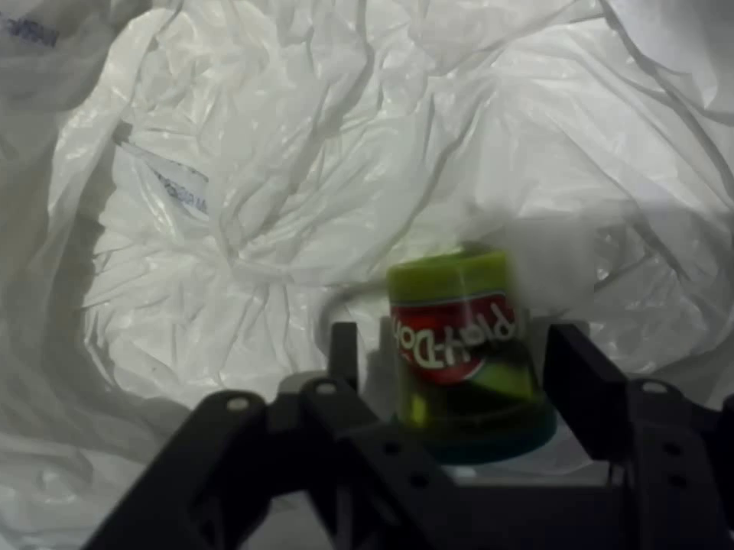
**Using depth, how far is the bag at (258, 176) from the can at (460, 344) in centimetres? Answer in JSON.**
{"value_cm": 8.9}

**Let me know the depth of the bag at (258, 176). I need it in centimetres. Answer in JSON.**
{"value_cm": 18.9}

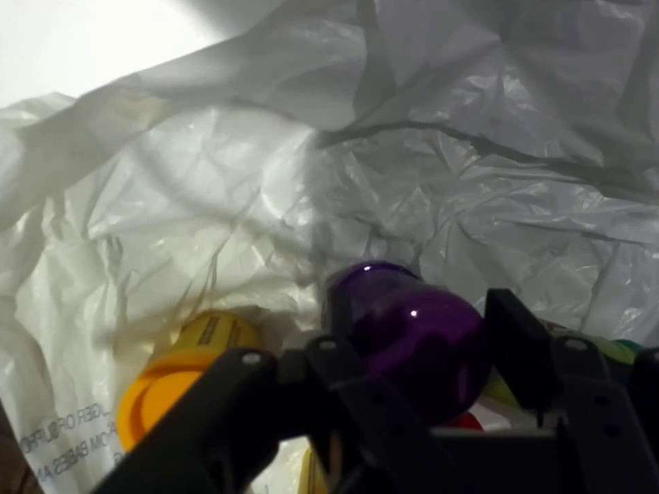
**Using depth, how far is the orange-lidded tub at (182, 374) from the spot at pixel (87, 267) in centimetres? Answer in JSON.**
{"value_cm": 5.0}

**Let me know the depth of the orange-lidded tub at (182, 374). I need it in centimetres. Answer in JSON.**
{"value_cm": 16.7}

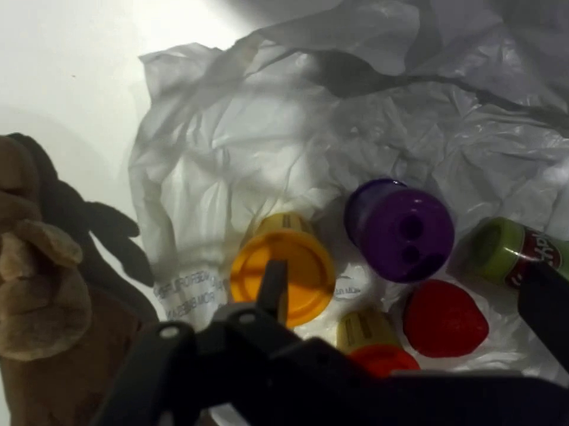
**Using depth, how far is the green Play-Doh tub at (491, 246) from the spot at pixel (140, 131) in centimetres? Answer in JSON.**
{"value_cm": 18.7}

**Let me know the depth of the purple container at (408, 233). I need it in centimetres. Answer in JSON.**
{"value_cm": 19.3}

